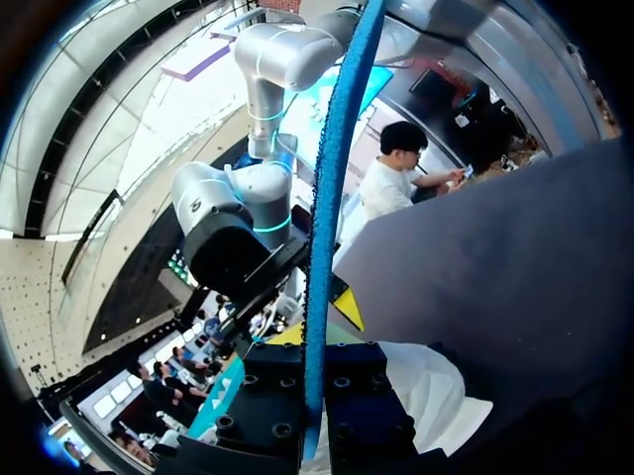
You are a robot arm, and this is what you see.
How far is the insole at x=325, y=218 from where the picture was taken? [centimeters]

5.2 cm.

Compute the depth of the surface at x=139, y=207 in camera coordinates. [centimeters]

397.3 cm.

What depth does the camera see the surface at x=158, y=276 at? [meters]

5.606 m.

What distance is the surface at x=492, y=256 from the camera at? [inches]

7.7 in.

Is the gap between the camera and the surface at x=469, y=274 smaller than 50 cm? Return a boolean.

True

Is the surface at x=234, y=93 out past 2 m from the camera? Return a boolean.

True

